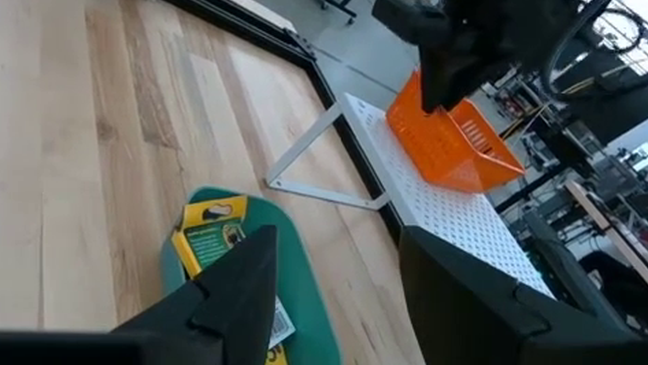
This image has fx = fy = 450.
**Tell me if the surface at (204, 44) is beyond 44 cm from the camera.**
Yes

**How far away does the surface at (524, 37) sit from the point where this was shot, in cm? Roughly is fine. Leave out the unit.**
33

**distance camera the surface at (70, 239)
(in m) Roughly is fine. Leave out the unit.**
0.29

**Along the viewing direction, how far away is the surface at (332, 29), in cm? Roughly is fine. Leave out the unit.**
454

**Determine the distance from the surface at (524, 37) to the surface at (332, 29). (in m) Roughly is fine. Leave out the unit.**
4.46

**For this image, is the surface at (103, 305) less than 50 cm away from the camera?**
Yes

